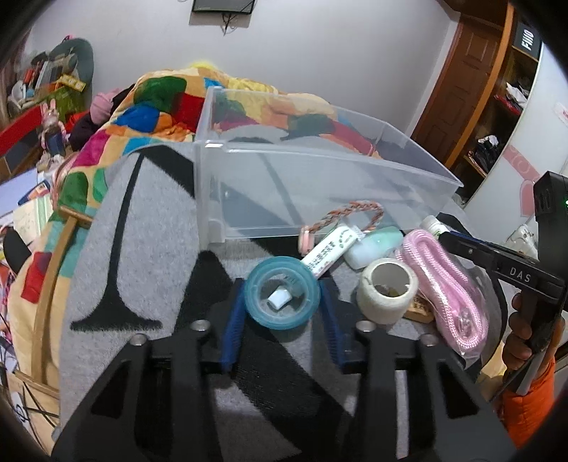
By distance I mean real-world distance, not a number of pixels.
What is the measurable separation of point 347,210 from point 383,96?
7.297ft

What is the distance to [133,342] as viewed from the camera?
5.8 cm

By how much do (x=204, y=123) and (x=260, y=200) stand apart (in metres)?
0.057

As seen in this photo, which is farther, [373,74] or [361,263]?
[373,74]

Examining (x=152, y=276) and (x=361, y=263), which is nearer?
(x=152, y=276)

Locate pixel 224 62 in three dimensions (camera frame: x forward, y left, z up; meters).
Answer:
(1.183, 0.431, 1.205)

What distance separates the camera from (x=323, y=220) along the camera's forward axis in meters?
0.152

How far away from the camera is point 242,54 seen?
117.3cm

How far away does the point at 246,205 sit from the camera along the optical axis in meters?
0.129

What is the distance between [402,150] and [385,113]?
2.148m

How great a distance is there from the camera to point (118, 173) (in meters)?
0.180

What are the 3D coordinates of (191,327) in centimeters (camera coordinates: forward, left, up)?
(7.2, 3.6, -3.7)

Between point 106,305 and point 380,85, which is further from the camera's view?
point 380,85

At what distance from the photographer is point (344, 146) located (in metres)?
0.295

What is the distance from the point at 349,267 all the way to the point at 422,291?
60mm

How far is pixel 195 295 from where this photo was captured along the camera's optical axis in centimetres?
11.7

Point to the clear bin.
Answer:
[319, 185]

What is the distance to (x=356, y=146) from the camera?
0.978ft
